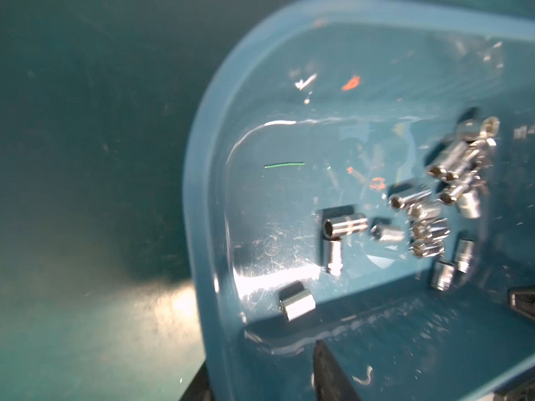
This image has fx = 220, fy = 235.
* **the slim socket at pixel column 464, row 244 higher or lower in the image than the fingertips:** higher
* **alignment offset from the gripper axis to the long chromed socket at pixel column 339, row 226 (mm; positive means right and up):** +43, +15
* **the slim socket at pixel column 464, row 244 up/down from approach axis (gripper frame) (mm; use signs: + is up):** -24
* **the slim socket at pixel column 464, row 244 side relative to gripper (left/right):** right
